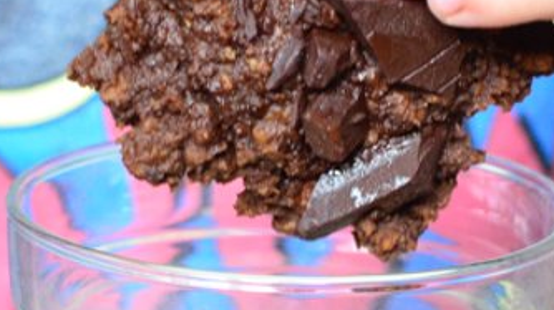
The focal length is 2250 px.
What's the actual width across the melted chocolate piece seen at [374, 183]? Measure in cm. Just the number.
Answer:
0.9
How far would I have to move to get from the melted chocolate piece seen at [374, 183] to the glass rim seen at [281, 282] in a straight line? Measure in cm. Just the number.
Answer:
2.5
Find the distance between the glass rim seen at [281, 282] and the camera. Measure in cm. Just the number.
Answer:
33.8
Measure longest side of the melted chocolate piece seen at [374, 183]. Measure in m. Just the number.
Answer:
0.027
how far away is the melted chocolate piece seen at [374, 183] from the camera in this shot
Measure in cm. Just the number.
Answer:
35.2
